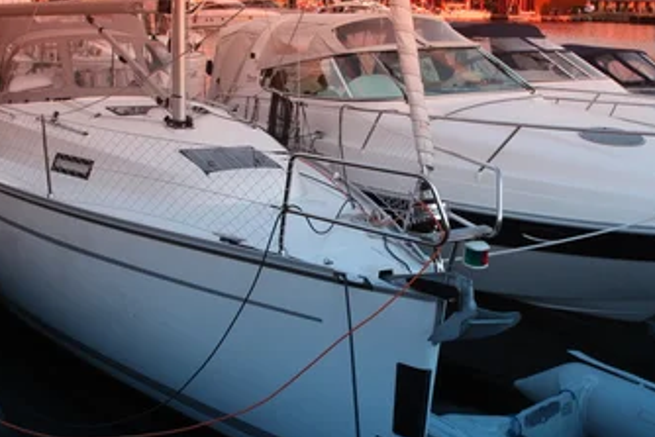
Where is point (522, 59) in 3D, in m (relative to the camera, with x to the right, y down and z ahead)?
(2.90, -2.36, 12.99)

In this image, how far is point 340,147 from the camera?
30.6 ft

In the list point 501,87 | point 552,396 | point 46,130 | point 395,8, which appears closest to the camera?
point 395,8

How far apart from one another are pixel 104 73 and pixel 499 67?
14.6 feet

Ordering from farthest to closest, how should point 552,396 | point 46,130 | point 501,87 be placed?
1. point 501,87
2. point 46,130
3. point 552,396

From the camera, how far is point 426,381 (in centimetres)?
512

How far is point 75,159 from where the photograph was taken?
24.0 ft

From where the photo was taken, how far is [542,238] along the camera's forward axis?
7.83 meters

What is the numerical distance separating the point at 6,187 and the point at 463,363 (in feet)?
13.7

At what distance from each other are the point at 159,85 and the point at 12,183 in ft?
7.48

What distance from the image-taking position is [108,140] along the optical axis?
736 cm

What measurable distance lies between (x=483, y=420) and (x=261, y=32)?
6339 mm

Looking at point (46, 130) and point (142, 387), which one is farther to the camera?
point (46, 130)

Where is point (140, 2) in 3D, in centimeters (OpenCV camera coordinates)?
(-167, -193, 803)

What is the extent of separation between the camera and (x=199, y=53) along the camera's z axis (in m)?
13.7

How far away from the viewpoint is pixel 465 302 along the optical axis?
4.98 metres

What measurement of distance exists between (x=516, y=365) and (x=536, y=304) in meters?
0.79

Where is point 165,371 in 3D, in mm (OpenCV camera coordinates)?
(-1104, 1044, 6342)

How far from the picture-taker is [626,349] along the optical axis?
27.1ft

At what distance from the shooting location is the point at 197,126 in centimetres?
769

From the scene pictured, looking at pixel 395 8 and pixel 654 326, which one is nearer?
pixel 395 8

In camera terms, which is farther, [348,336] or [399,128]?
[399,128]

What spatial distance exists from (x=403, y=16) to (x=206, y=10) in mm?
13385
